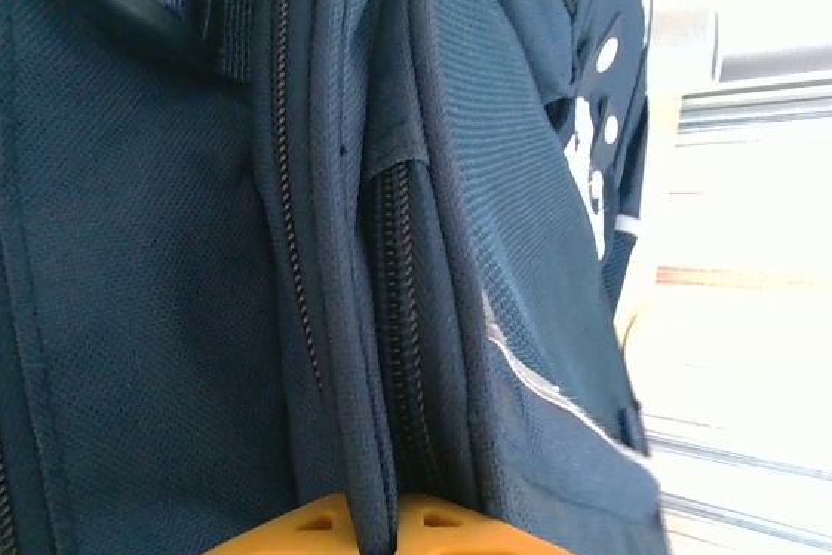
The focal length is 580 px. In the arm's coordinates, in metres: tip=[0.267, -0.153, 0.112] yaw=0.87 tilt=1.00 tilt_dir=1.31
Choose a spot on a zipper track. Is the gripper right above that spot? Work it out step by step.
Zipper track: at (399, 296)
Going straight down, the gripper lands at: (233, 476)
Gap right in the image ~ -0.005 m, after correcting for the viewing angle (in raw pixels, the point is right of the landing spot)
Gap up in the image ~ 0.037 m
Image right, in the arm's axes = (cos(yaw), sin(yaw)) = (cos(0.87), sin(0.87)) = (0.645, 0.764)
Image up, in the arm's axes = (-sin(yaw), cos(yaw)) = (-0.764, 0.645)
Move = gap right * image right + gap up * image up = -0.005 * (0.645, 0.764) + 0.037 * (-0.764, 0.645) = (-0.031, 0.020) m
Goal = tip + move = (0.267, -0.153) + (-0.031, 0.020) = (0.236, -0.133) m
Distance to move = sqrt((-0.031)**2 + 0.020**2) = 0.037 m
Lined up (within 0.02 m)? 0.037 >= 0.02, so no
